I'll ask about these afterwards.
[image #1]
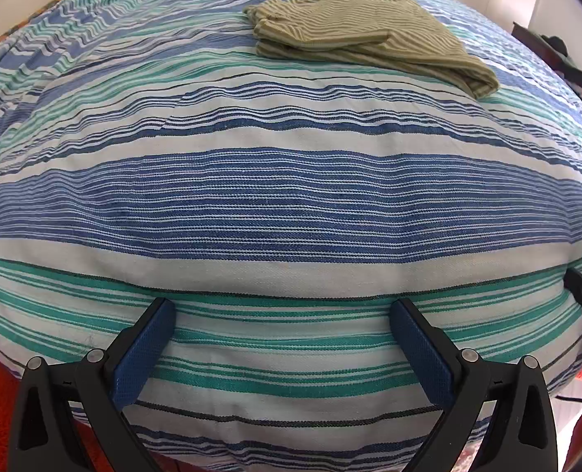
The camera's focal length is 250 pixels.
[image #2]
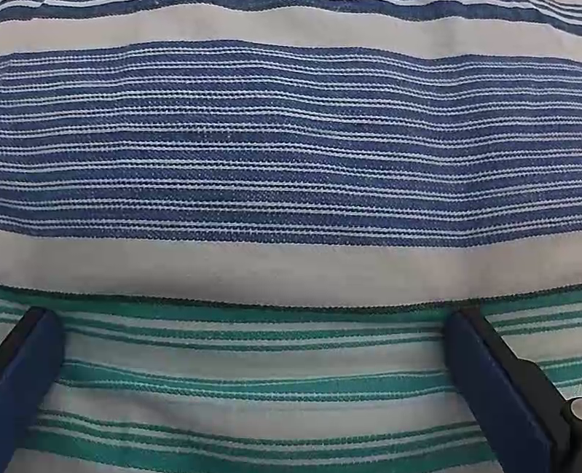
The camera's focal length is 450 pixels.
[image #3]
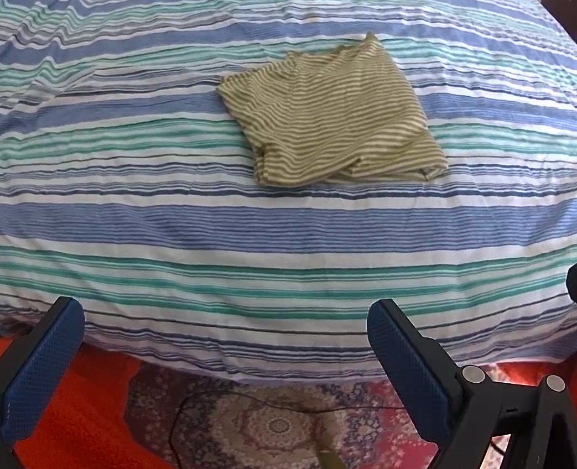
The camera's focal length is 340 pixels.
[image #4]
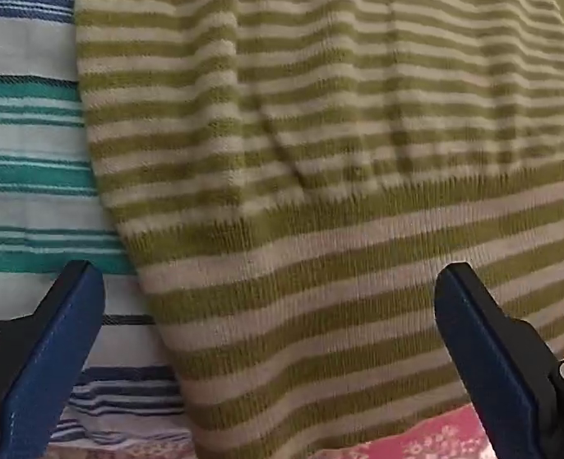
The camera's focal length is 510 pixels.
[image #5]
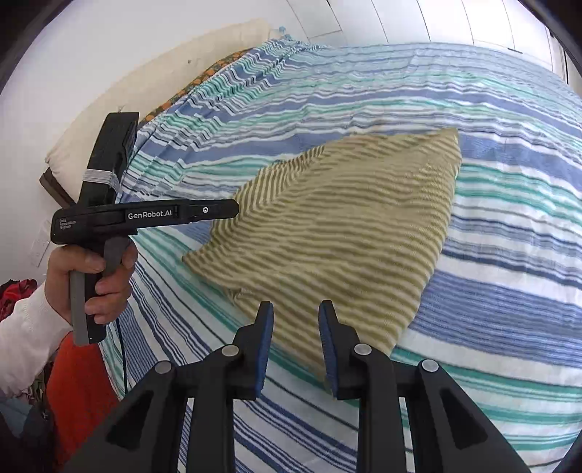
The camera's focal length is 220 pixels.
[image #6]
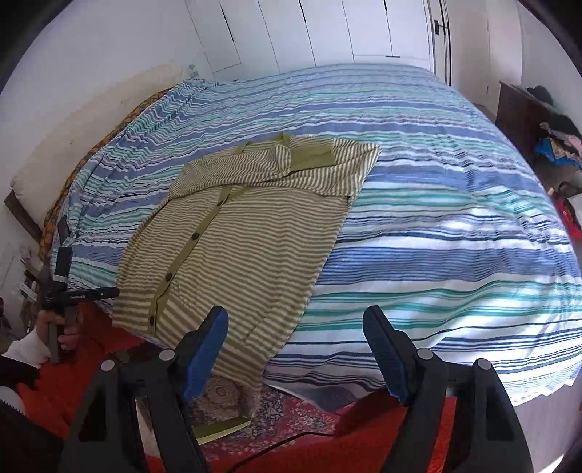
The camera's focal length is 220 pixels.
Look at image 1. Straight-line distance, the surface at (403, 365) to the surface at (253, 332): 7 cm.
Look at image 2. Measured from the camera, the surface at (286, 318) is 11 cm away.
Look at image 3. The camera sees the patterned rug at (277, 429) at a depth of 70 cm.
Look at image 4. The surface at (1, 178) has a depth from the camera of 11 cm.
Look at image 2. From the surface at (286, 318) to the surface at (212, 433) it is 3 cm.
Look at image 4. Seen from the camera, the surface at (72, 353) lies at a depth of 10 cm.
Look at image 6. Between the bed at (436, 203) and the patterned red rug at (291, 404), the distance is 67 cm.
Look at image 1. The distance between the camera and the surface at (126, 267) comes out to 11 cm.
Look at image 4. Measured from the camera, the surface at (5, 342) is 8 cm away.
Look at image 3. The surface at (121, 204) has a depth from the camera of 32 cm.
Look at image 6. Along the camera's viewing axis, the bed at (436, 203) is 32 cm out.
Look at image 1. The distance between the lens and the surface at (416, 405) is 9 cm.
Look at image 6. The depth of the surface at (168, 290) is 32 cm.
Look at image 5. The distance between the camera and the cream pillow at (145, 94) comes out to 68 cm.
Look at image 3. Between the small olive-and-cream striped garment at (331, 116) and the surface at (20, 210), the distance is 39 cm.
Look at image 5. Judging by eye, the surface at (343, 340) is 9 cm from the camera.
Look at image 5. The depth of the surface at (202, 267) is 23 cm.
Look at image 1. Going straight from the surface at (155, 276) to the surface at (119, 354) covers 5 cm.
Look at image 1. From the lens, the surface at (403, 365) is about 10 cm away.
